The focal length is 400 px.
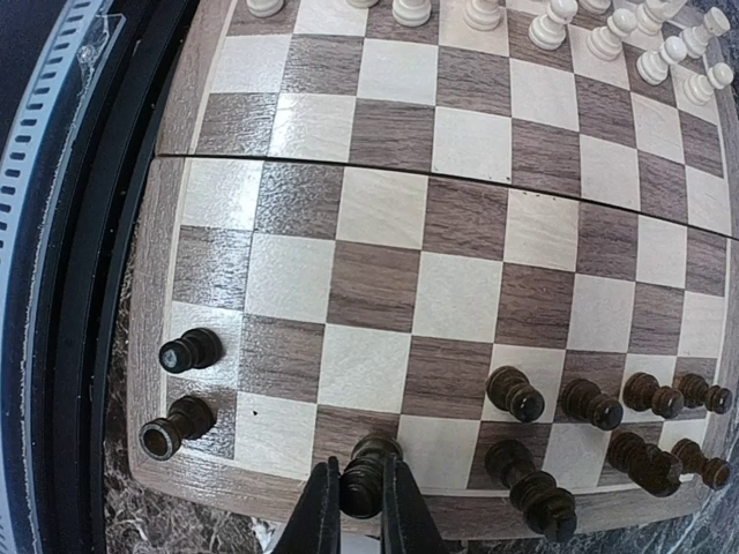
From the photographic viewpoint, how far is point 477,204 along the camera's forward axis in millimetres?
138

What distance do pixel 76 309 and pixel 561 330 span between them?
22.6cm

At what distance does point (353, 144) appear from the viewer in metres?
0.141

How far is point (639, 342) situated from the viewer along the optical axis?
134 millimetres

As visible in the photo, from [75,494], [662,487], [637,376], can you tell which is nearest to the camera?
[662,487]

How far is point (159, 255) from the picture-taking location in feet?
0.466

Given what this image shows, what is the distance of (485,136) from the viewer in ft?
0.456

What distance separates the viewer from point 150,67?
0.563 ft

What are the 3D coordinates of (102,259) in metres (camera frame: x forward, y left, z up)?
(0.171, 0.129, 0.010)

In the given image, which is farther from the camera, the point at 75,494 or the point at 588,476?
the point at 75,494

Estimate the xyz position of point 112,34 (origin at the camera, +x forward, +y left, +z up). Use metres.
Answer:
(0.170, 0.145, 0.143)

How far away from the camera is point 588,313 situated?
136 mm

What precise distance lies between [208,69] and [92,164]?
8.7 cm

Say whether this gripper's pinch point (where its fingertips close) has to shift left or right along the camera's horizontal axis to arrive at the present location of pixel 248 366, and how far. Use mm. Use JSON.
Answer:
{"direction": "left", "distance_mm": 41}

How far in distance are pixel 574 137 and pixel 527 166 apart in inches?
1.08

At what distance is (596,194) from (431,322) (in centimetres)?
8.5

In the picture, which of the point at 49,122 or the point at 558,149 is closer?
the point at 558,149

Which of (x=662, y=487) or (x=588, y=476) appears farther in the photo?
(x=588, y=476)

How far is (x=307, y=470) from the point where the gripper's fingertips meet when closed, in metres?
0.054

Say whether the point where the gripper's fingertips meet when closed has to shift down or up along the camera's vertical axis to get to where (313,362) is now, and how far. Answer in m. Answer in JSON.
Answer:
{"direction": "up", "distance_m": 0.021}

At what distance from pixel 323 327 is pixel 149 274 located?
73mm

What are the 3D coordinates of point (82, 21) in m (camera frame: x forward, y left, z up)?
(0.172, 0.177, 0.164)

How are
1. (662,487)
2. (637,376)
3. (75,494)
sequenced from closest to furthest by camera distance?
1. (662,487)
2. (637,376)
3. (75,494)

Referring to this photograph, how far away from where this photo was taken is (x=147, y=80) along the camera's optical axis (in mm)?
171

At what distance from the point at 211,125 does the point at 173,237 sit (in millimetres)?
47

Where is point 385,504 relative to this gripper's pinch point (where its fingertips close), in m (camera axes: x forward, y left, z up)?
(-0.021, -0.005, 0.005)

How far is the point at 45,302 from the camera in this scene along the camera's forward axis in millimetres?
169
